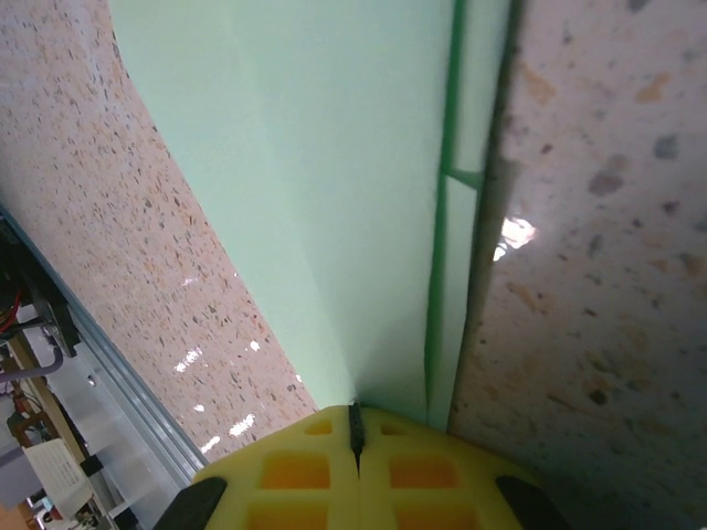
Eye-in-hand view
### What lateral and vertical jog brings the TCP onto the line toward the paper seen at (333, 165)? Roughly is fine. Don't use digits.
Five millimetres left and fifty-seven millimetres up

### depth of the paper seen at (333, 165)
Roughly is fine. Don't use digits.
Sixty-nine millimetres

